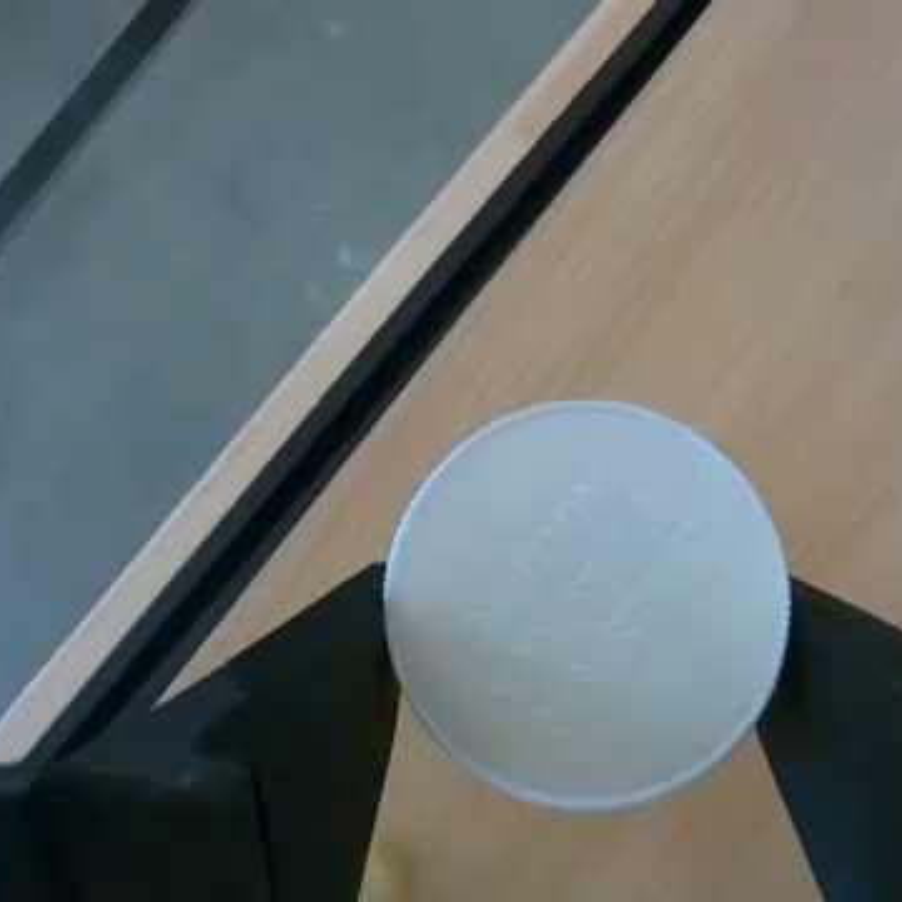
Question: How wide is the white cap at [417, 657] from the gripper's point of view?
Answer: Around 4 centimetres, I'd say.

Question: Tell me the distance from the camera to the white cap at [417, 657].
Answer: About 9 centimetres from the camera.

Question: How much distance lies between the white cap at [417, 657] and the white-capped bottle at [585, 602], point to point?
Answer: About 2 centimetres, straight-line.

